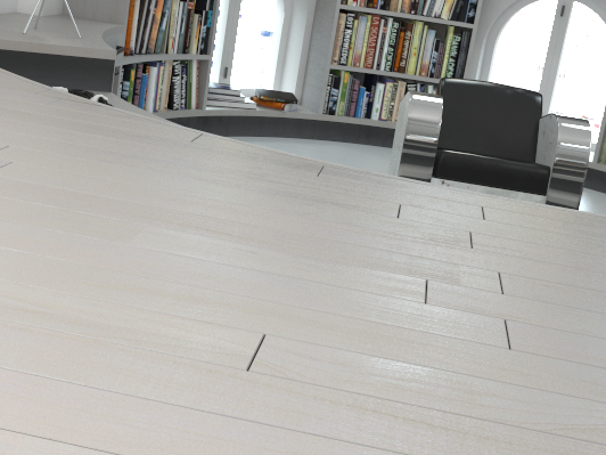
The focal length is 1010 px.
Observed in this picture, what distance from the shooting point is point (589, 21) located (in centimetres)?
2998

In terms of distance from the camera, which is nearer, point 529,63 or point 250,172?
point 250,172

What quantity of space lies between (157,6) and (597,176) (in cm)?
299

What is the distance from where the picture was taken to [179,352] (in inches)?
50.4

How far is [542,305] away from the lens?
1.71m

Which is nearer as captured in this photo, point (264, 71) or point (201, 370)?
point (201, 370)

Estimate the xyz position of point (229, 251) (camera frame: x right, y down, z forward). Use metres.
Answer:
(-0.13, 0.04, 1.72)

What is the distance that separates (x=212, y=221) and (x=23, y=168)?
443 millimetres

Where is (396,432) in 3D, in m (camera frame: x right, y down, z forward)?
(0.11, 0.23, 1.16)

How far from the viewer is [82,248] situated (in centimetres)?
161

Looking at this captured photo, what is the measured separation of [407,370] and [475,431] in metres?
0.17

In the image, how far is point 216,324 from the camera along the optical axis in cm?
140

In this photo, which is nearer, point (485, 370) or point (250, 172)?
point (485, 370)

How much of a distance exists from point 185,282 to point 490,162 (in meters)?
3.15

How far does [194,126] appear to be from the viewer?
6094 mm

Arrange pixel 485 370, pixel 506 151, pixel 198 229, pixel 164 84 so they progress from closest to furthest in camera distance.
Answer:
pixel 485 370, pixel 198 229, pixel 506 151, pixel 164 84

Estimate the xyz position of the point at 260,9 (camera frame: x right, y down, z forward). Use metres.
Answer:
(-1.13, -5.75, 26.45)

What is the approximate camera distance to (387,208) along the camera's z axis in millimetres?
2201

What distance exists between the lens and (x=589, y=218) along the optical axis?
2.42 meters

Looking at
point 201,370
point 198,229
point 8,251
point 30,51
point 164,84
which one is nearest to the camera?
point 201,370

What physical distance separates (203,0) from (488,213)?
4022mm

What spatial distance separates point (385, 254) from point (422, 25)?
5.04m

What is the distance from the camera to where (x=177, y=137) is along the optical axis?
8.46 ft
